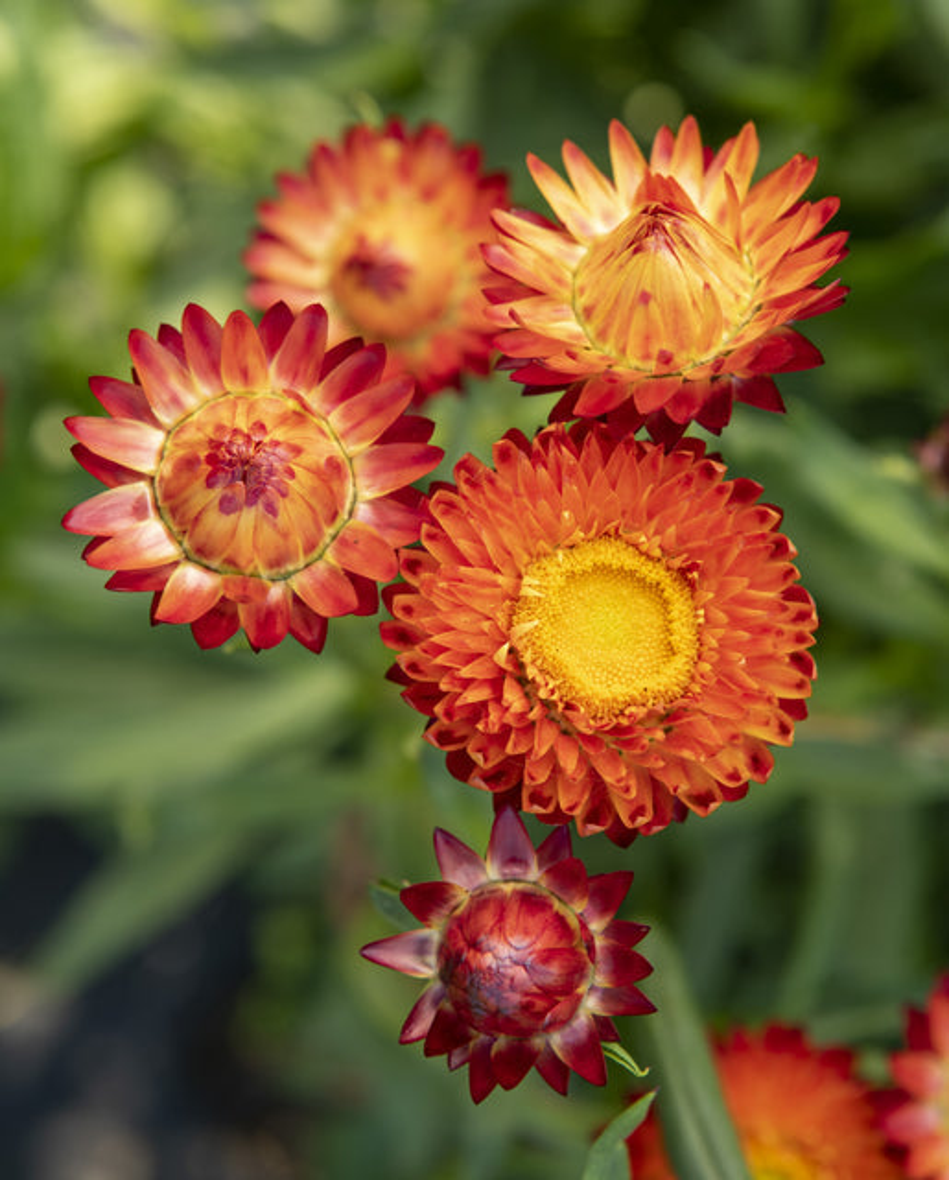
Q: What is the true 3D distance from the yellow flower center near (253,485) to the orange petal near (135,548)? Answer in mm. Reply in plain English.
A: As the crow flies, the yellow flower center near (253,485) to the orange petal near (135,548) is 18 millimeters.
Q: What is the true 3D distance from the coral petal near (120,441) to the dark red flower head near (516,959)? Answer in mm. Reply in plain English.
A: As the crow flies, the coral petal near (120,441) to the dark red flower head near (516,959) is 82 millimeters.
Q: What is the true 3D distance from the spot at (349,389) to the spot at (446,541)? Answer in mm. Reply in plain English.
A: As the crow flies, the spot at (349,389) to the spot at (446,541) is 25 millimeters.
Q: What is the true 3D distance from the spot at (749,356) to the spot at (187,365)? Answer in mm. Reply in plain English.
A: As the crow flies, the spot at (749,356) to the spot at (187,365) is 72 millimeters.
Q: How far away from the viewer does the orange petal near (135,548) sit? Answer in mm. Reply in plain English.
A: In this image, the depth of the orange petal near (135,548) is roughly 231 millimeters.
